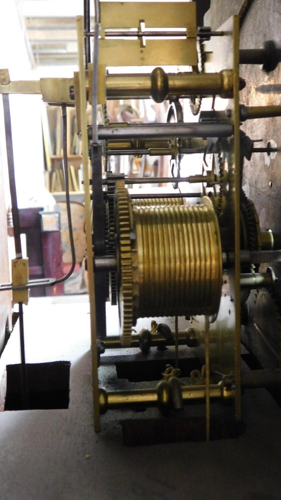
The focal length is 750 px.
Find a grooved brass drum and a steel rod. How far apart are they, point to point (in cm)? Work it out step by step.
Grooved brass drum: pixel (167, 260), depth ≈ 31.9 cm
Steel rod: pixel (153, 33), depth ≈ 37.1 cm
Difference across the image ≈ 11.1 cm
Depth difference = 37.1 - 31.9 = 5.2 cm
Straight-line distance = sqrt(difference across the image^2 + depth difference^2) = sqrt(11.1^2 + 5.2^2) = 12.3 cm
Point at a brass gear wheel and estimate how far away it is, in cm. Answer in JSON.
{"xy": [124, 260], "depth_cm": 31.4}
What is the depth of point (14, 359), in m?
0.414
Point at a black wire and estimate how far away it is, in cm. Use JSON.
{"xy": [68, 201], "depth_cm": 39.4}
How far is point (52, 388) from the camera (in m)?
0.418
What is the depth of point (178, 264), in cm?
31.9
